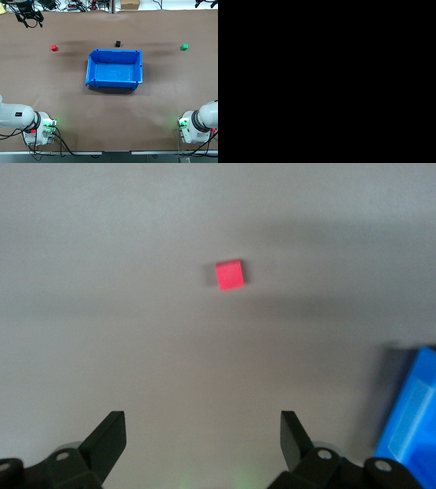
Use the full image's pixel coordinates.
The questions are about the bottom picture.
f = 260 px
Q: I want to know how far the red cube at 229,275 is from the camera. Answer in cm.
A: 37.1
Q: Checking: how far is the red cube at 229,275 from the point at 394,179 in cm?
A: 24.1
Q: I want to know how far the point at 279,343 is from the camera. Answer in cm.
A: 43.3
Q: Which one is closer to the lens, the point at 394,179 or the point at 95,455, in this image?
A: point at 95,455
